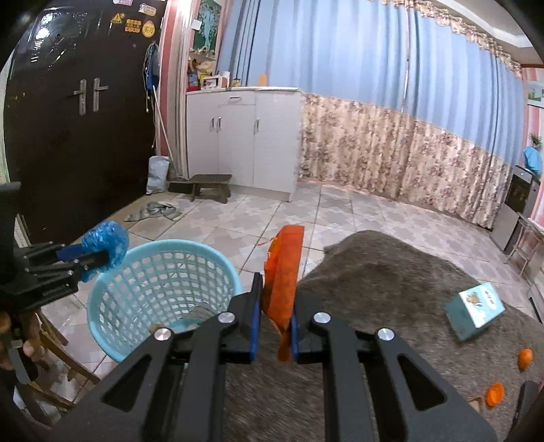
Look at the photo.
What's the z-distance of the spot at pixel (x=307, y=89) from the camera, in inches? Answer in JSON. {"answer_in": 68.3}
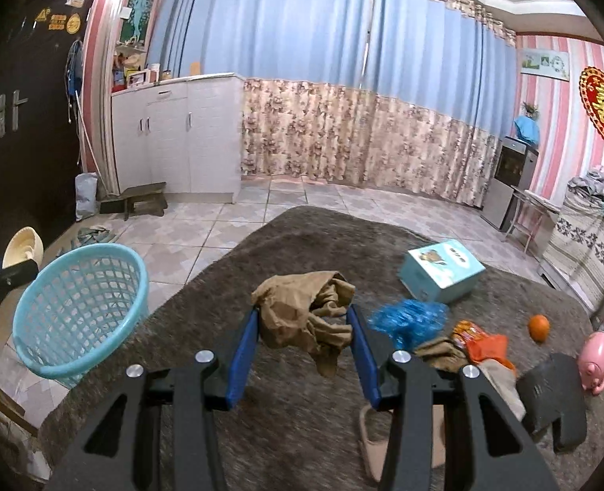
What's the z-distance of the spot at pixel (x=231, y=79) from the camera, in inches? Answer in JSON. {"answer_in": 47.5}
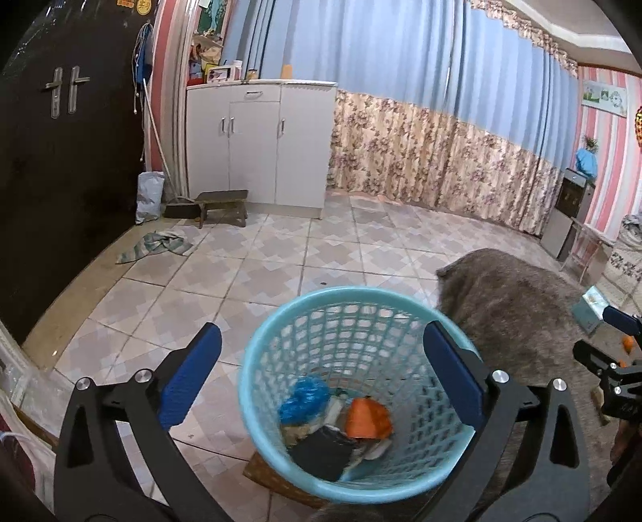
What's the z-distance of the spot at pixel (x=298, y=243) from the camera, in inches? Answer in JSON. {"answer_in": 54.7}
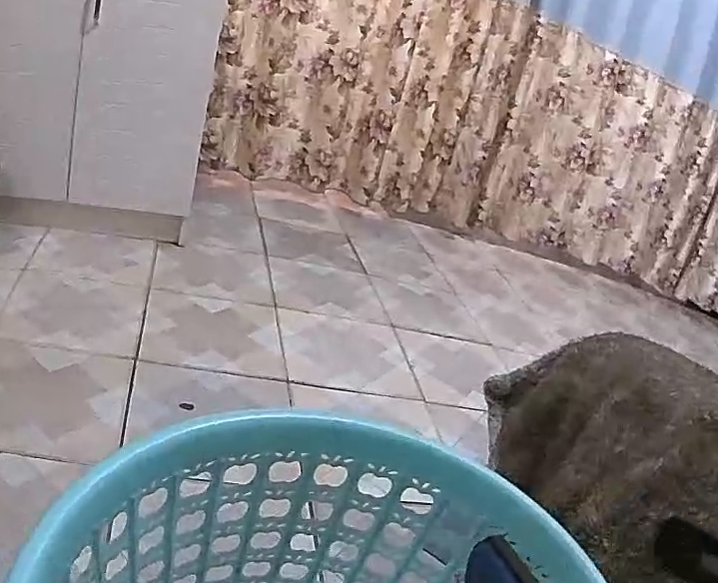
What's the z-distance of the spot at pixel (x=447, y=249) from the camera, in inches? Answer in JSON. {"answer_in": 89.5}
